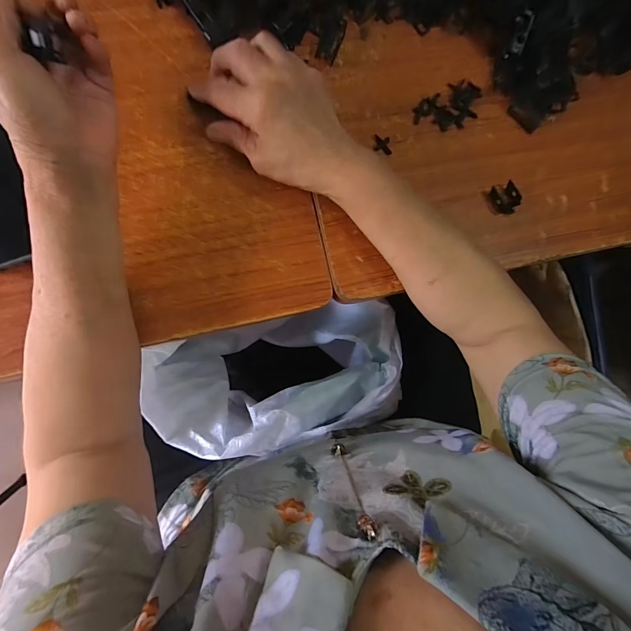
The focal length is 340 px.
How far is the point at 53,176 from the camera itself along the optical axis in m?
0.236

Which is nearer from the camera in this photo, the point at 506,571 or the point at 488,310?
the point at 506,571

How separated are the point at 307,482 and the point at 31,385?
219 mm

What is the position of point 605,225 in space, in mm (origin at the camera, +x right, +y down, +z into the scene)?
(328, -102, 391)

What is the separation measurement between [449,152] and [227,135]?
0.226 m

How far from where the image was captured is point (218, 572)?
19.0 centimetres

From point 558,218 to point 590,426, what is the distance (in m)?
0.257

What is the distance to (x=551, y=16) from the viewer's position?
0.354 m

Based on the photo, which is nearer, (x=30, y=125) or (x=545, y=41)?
(x=30, y=125)

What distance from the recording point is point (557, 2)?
13.98 inches

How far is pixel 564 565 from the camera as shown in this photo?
0.563ft

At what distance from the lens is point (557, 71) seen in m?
0.358

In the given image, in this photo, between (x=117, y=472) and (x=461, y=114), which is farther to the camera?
(x=461, y=114)

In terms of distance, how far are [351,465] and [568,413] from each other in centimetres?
15.9

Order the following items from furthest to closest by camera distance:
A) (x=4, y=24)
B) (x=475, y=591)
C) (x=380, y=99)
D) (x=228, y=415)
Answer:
(x=228, y=415) > (x=380, y=99) > (x=4, y=24) > (x=475, y=591)

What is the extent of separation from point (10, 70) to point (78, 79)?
0.053 m

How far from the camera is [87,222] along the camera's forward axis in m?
0.253

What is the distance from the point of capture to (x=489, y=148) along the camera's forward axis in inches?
14.59

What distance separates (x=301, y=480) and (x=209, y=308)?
0.169 meters

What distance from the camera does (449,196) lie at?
13.87 inches

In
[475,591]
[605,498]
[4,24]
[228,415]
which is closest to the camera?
[475,591]

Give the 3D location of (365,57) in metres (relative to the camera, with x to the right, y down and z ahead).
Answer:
(0.051, -0.263, 0.353)

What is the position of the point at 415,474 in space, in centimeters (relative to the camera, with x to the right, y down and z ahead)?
(7.4, 11.8, 25.5)
